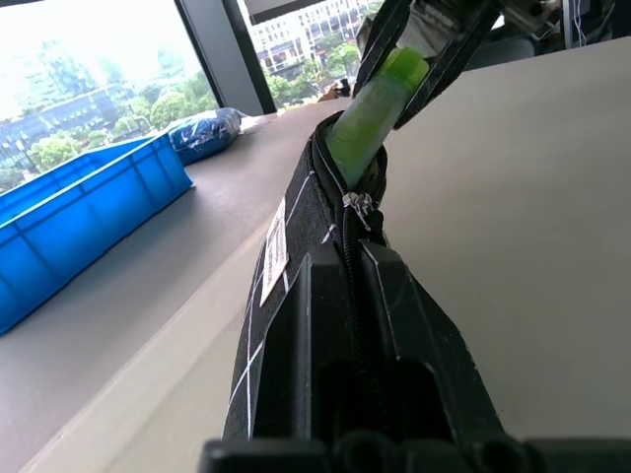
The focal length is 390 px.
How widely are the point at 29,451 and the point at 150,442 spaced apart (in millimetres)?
81

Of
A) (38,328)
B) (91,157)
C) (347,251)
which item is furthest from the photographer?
(91,157)

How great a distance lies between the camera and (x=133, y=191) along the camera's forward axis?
1.556 feet

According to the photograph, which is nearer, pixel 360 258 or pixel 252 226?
pixel 360 258

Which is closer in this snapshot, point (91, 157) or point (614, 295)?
point (614, 295)

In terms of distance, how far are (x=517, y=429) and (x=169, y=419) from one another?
0.165 metres

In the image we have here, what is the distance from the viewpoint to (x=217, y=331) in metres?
0.253

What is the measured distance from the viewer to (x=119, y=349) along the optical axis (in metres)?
0.274

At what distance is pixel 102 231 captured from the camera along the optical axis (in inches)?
17.38

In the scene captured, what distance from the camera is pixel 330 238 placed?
101 millimetres

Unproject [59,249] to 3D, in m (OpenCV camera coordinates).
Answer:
(-0.268, 0.015, 0.403)

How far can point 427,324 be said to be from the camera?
0.066 m

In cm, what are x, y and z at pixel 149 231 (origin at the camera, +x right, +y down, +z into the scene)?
(-19.7, -0.5, 46.0)

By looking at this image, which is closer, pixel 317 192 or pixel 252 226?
pixel 317 192

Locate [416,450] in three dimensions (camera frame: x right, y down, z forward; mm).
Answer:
(13, 28, 51)

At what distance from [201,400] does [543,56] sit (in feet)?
1.915

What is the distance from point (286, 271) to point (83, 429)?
0.584ft

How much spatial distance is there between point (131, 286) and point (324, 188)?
0.293 meters

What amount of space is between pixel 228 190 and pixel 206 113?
28.8 cm

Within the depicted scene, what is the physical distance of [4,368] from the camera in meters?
0.303

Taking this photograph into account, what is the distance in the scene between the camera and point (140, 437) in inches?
7.82

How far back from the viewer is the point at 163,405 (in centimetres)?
21.3

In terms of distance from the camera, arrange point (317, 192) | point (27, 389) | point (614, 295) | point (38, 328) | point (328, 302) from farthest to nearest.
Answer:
point (38, 328), point (27, 389), point (614, 295), point (317, 192), point (328, 302)
